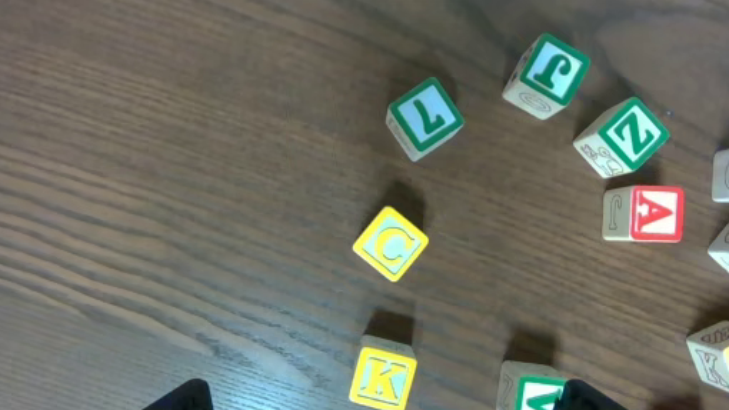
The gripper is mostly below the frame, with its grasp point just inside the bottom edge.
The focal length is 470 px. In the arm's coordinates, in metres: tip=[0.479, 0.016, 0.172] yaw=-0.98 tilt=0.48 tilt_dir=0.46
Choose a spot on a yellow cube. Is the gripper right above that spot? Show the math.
Yellow cube: pixel (392, 243)
Spot straight below the gripper: (359, 306)
Error right in the picture ≈ 0.016 m
Error up in the picture ≈ 0.036 m
Picture right, in the arm's axes = (cos(yaw), sin(yaw)) = (cos(-0.98), sin(-0.98)) = (0.557, -0.830)
Picture up, in the arm's axes = (-sin(yaw), cos(yaw)) = (0.830, 0.557)
Move = error right · picture right + error up · picture up = 0.016 · (0.557, -0.830) + 0.036 · (0.830, 0.557) = (0.039, 0.007) m
New position = tip + move = (0.479, 0.016) + (0.039, 0.007) = (0.518, 0.023) m
Length of the move = √(0.039² + 0.007²) = 0.040 m
Lined up (within 0.02 m)? 0.040 ≥ 0.02, so no
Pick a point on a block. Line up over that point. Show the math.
Block: pixel (551, 70)
Spot straight below the gripper: (359, 306)
Error right in the picture ≈ 0.100 m
Error up in the picture ≈ 0.129 m
Picture right, in the arm's axes = (cos(yaw), sin(yaw)) = (cos(-0.98), sin(-0.98)) = (0.557, -0.830)
Picture up, in the arm's axes = (-sin(yaw), cos(yaw)) = (0.830, 0.557)
Move = error right · picture right + error up · picture up = 0.100 · (0.557, -0.830) + 0.129 · (0.830, 0.557) = (0.163, -0.011) m
New position = tip + move = (0.479, 0.016) + (0.163, -0.011) = (0.642, 0.005) m
Length of the move = √(0.163² + (-0.011)²) = 0.163 m
Lined up to begin with (within 0.02 m)? 0.163 ≥ 0.02, so no
